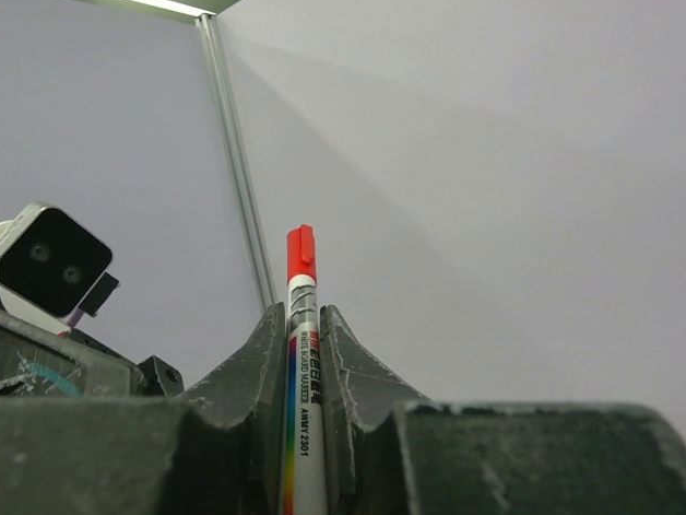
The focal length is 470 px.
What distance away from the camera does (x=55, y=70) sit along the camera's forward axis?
72.9 cm

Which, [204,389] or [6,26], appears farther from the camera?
[6,26]

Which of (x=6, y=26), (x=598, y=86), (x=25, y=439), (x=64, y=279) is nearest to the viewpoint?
(x=25, y=439)

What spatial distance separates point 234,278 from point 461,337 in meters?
0.46

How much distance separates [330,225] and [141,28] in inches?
20.37

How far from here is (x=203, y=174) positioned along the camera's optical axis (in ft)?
3.07

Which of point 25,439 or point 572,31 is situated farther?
point 572,31

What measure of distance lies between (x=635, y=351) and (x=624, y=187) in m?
0.22

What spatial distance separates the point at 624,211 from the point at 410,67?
0.38 m

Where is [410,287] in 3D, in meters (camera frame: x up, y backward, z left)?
(-0.052, -0.836, -0.115)

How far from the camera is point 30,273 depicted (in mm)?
206

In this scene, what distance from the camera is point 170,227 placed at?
85.6 cm

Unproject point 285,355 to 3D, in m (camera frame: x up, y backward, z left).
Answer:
(-0.024, -0.116, 0.014)

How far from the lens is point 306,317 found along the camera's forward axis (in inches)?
5.45

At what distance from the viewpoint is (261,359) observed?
0.10 m

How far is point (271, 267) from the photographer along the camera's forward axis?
39.64 inches

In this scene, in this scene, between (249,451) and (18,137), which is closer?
(249,451)

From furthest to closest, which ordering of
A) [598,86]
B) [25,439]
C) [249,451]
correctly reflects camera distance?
[598,86], [249,451], [25,439]

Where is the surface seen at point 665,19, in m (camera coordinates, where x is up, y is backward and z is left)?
(0.282, -0.585, -0.380)

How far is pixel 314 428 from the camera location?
0.332 feet

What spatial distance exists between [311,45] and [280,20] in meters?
0.09

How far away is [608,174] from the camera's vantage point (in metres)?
0.65

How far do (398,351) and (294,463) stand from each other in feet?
2.62
